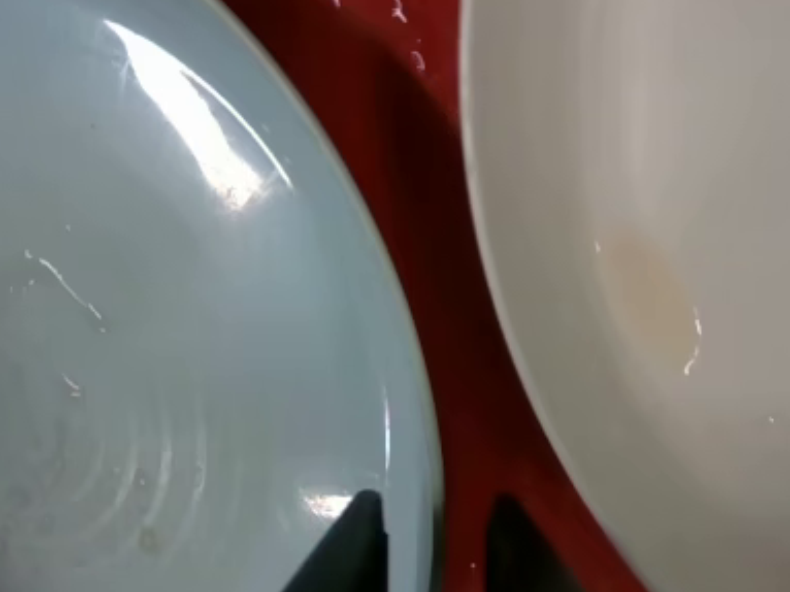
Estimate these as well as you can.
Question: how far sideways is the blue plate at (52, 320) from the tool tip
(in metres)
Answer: Around 0.070 metres left.

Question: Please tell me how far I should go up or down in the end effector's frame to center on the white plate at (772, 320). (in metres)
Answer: You'd move 0.028 metres up.

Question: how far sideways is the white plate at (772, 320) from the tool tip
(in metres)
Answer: Around 0.046 metres right.

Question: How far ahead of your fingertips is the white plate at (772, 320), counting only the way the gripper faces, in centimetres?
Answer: About 0.8 centimetres along the axis.

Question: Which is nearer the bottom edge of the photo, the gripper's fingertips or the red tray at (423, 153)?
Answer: The gripper's fingertips are closer to the bottom edge than the red tray at (423, 153).

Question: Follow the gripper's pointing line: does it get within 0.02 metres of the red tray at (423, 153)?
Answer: no

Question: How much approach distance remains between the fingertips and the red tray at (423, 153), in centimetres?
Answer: Roughly 2.6 centimetres.

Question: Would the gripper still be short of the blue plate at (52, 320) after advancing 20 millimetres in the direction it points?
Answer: yes

